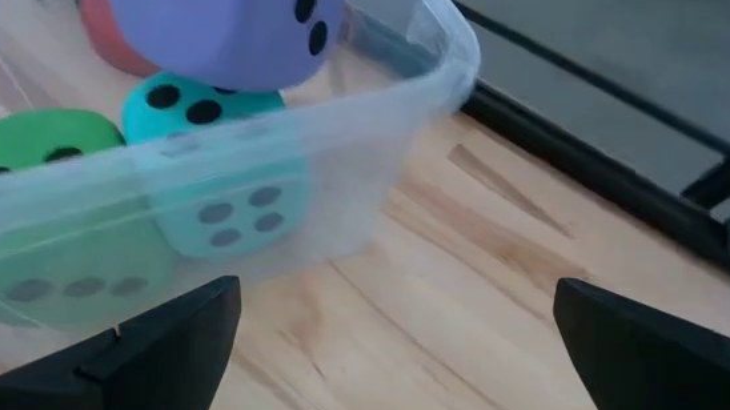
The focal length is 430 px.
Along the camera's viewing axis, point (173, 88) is nine inches out.
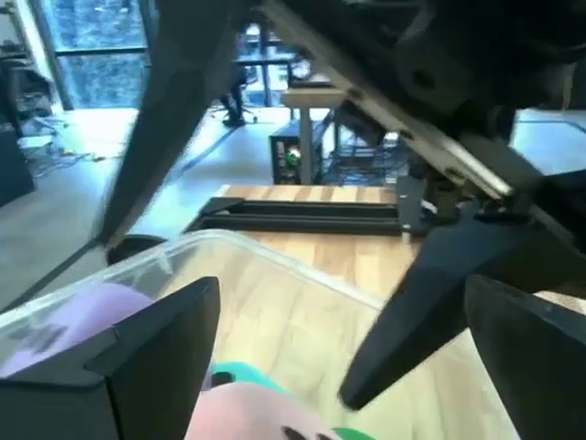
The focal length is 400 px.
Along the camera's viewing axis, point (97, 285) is nine inches out.
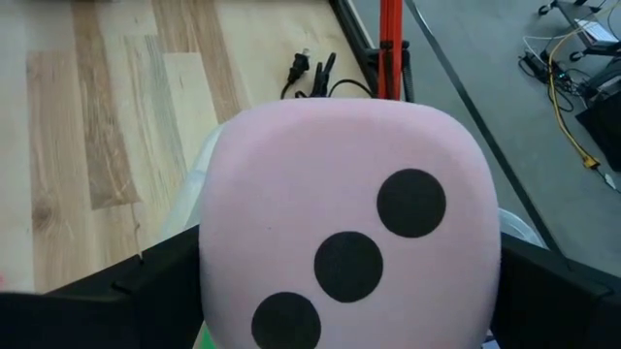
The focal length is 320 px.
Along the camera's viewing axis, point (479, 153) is three inches out.
